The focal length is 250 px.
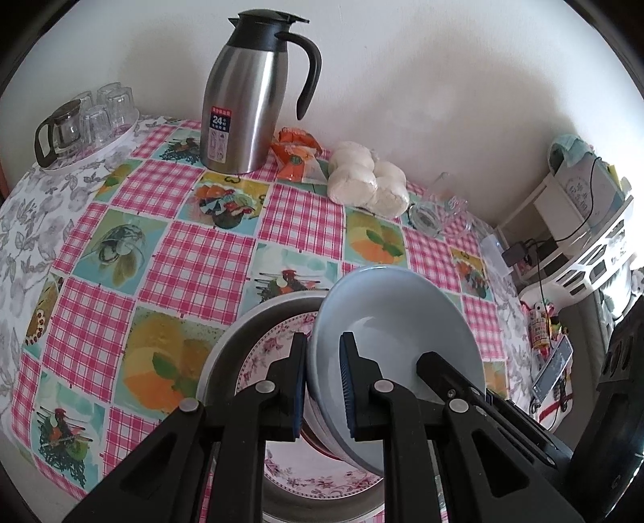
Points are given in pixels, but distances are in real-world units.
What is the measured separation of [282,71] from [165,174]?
0.796ft

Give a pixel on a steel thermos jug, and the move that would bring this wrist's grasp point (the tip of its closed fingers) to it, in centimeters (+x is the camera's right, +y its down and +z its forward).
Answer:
(242, 101), offset (-10.8, -27.6, 13.4)

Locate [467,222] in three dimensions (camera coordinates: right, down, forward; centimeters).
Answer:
(26.6, -9.8, 38.5)

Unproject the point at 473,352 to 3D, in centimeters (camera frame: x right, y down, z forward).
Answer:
(9.9, 4.9, 13.3)

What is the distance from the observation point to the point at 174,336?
0.22 metres

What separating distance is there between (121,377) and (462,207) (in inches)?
22.00

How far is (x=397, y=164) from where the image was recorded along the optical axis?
55.5cm

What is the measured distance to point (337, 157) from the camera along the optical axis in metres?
0.40

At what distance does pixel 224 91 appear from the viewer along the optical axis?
0.25m

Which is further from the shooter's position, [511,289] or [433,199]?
[511,289]

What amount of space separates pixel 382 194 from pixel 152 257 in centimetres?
35.5

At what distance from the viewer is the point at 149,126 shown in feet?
1.20

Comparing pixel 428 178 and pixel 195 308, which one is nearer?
pixel 195 308

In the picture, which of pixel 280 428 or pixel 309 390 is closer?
pixel 280 428

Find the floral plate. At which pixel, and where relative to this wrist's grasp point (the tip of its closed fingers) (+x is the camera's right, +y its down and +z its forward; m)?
(266,354), offset (-0.048, 0.034, 0.076)

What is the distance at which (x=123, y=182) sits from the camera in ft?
0.93

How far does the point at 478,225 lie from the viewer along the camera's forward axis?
0.59 m

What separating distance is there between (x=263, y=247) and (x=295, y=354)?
0.24m

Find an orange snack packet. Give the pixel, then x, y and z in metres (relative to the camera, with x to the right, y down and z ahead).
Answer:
(296,157), at (-0.040, -0.195, 0.370)

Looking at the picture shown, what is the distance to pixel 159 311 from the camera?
0.23 metres
